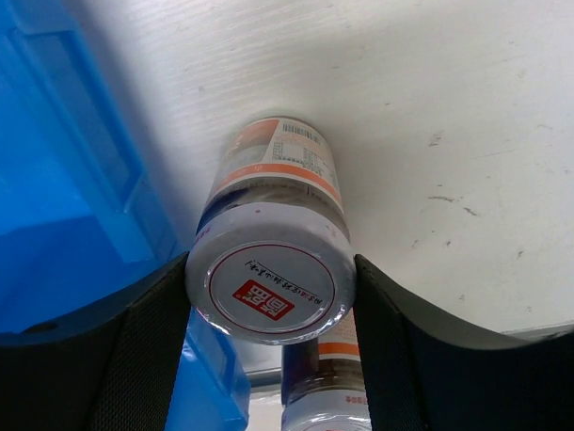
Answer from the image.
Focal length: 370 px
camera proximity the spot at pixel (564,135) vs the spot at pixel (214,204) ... the spot at pixel (214,204)
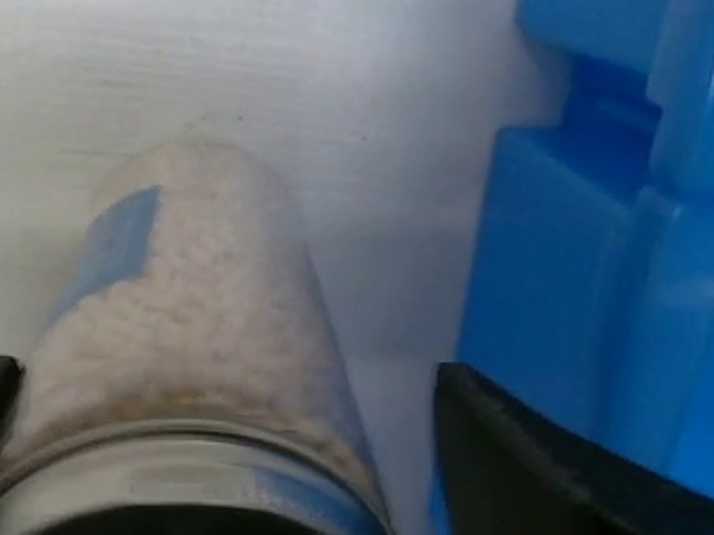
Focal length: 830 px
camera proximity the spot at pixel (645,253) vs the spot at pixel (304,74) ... the spot at pixel (645,253)
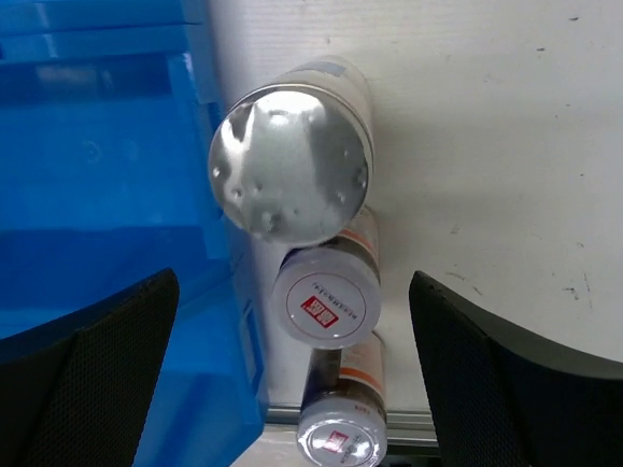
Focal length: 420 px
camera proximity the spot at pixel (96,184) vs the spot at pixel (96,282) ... the spot at pixel (96,282)
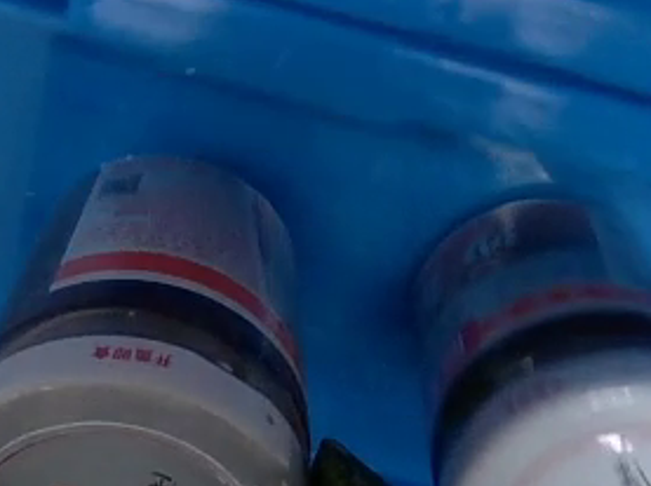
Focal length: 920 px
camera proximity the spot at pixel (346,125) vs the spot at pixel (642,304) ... the spot at pixel (642,304)
